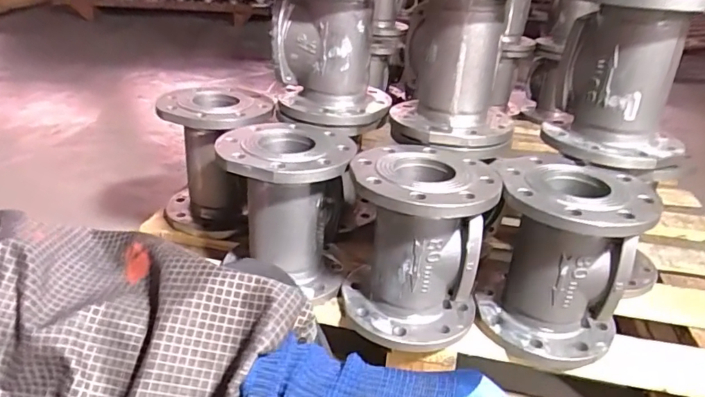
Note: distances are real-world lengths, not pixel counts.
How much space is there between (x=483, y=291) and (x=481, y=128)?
24.9cm

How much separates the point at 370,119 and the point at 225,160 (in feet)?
0.880

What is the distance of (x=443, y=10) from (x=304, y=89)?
0.267m

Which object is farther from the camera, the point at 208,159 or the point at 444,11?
the point at 208,159

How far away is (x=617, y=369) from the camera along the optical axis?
0.670 meters

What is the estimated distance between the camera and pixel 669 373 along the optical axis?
659 mm

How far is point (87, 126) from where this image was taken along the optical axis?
1775mm

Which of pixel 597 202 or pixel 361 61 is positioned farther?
pixel 361 61

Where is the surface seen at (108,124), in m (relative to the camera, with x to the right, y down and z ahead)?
(-0.923, -0.280, 1.899)

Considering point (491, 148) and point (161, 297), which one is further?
point (491, 148)

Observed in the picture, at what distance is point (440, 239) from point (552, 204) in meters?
0.142

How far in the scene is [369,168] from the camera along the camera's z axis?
0.658m

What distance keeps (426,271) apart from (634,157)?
0.314m

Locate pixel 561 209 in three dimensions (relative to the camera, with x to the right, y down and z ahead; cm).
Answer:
(24.4, 1.3, 58.6)

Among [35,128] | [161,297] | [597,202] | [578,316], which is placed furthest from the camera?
[35,128]

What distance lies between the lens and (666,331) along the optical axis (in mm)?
781

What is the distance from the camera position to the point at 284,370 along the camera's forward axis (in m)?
0.200

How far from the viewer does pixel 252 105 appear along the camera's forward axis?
0.880 metres

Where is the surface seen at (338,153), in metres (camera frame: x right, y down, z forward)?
(-0.019, -0.063, 0.697)

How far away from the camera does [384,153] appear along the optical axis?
70.9 cm

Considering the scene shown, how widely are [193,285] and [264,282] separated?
0.101 ft

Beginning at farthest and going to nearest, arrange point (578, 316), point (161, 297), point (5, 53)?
point (5, 53)
point (578, 316)
point (161, 297)

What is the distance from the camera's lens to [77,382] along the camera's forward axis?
20.4cm
